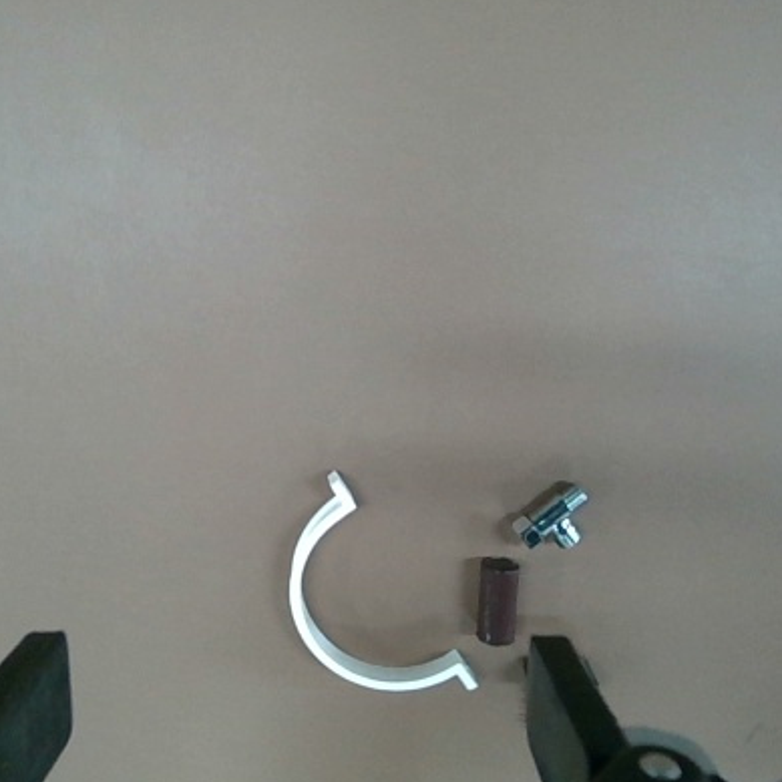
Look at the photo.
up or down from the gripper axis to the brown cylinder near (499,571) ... Down.
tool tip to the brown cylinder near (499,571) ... 44.2 cm.
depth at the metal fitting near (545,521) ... 58.3 cm.
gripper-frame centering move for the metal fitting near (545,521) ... 15.8 cm right / 7.7 cm down.
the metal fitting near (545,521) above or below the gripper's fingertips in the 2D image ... Above.
